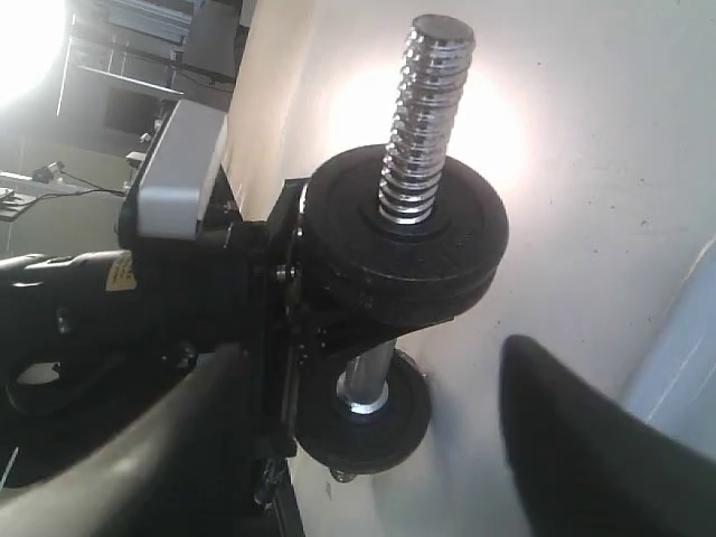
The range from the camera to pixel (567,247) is 24.6 centimetres.
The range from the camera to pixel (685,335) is 18.6 centimetres.
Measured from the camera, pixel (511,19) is 32.9 centimetres away.
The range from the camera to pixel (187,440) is 8.0 centimetres.
